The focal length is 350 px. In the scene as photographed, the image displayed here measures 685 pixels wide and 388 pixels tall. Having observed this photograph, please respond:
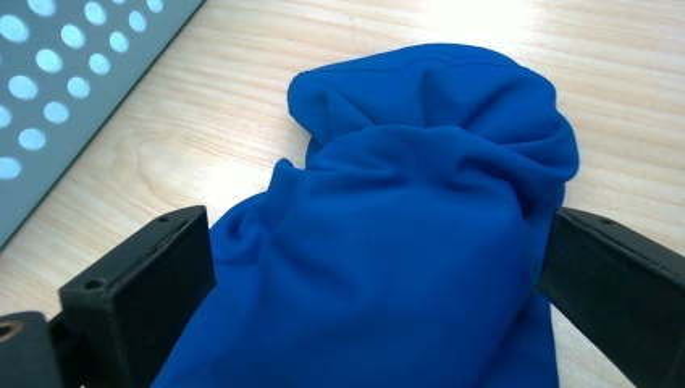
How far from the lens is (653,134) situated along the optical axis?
0.446ft

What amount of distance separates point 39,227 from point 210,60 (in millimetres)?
113

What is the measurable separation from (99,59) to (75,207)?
0.230 feet

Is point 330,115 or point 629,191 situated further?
point 629,191

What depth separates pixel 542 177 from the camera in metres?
0.088

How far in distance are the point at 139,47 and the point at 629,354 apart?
0.223 m

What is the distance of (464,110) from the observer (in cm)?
11.1

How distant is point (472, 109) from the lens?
11.4 cm

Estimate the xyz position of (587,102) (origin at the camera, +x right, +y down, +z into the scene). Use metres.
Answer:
(0.103, -0.038, 0.146)

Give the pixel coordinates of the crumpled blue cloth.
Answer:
(420,212)

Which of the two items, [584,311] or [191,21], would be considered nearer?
[584,311]

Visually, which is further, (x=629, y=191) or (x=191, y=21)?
(x=191, y=21)

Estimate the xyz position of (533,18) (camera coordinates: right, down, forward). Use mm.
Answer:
(94, -86, 170)

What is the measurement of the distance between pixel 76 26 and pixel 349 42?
0.400 ft

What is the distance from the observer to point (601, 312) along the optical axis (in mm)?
71

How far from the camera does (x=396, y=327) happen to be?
71mm

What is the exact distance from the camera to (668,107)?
0.140m

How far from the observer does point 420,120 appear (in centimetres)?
10.2
